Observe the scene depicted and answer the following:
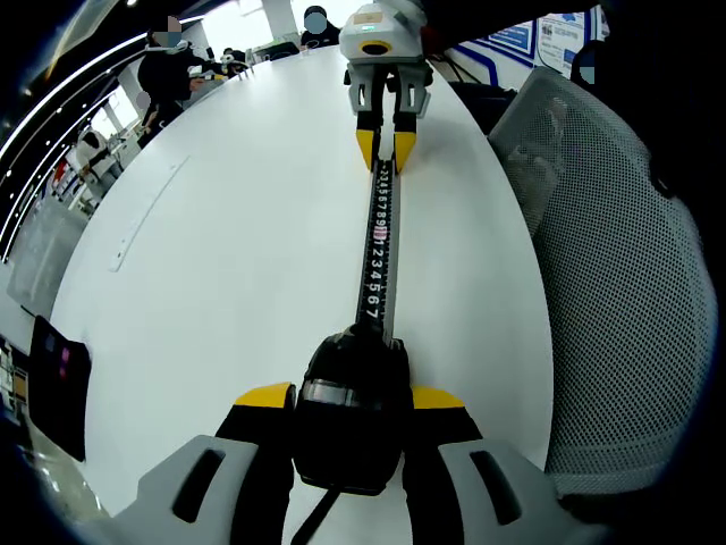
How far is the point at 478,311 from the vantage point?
0.568 feet

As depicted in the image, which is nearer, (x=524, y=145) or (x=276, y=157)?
(x=524, y=145)

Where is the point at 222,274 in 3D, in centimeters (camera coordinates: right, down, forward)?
(-13.7, -0.1, 22.0)

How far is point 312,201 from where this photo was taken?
0.823 ft

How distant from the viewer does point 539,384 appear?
0.448 ft

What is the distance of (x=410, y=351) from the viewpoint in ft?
0.556

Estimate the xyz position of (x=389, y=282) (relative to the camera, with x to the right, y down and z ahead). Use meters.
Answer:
(0.027, 0.005, 0.193)

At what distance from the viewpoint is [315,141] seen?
320 mm

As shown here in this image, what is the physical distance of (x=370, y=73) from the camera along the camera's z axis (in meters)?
0.194

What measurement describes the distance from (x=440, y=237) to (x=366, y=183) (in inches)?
4.14

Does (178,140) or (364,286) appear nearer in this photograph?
(364,286)

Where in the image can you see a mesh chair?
(613, 285)

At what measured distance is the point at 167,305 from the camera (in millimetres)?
212

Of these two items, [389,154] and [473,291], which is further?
[389,154]

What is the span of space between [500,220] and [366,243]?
0.142 metres

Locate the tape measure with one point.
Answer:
[353,424]

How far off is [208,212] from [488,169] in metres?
0.374

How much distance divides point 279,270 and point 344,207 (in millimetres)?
92

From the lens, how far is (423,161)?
0.265 metres
